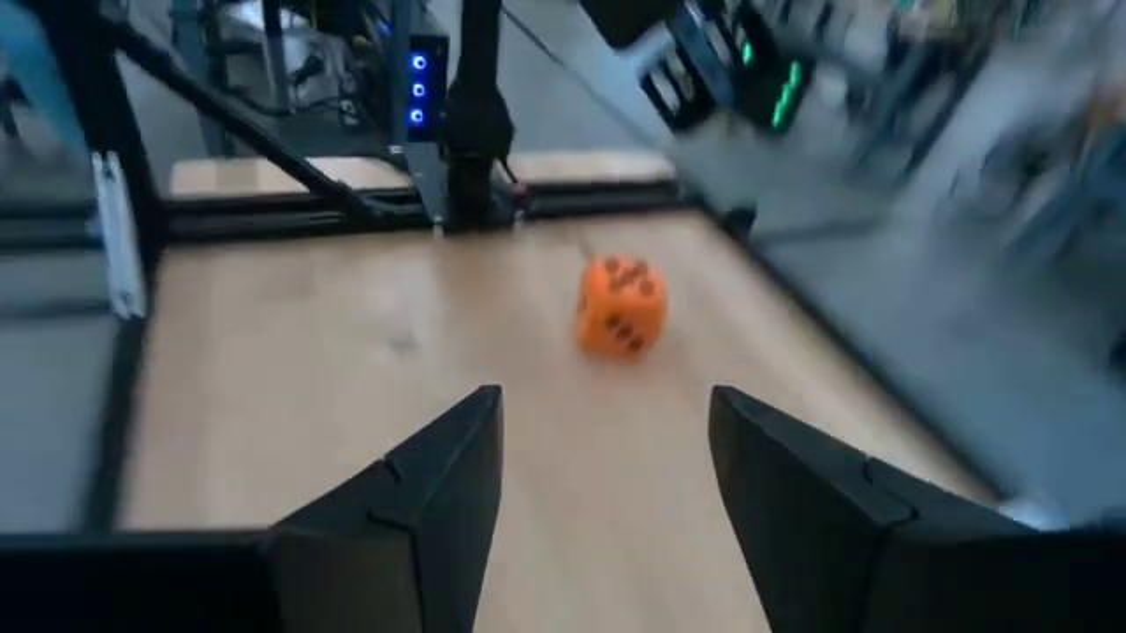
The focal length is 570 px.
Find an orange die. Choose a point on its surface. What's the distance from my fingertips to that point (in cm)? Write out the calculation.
Where the fingertips would meet: pixel (617, 411), depth ≈ 10.9 cm
Orange die: pixel (623, 299), depth ≈ 56.6 cm
Forward = object depth - fingertip depth = 56.6 - 10.9 = 45.7 cm
Right of the fingertips ≈ 5.1 cm
Down from the fingertips ≈ -3.2 cm
Distance = sqrt(forward^2 + right^2 + down^2) = sqrt(45.7^2 + 5.1^2 + (-3.2)^2) = 46.1 cm
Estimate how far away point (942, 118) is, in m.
3.401
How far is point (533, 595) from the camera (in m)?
0.415
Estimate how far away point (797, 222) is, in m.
2.832
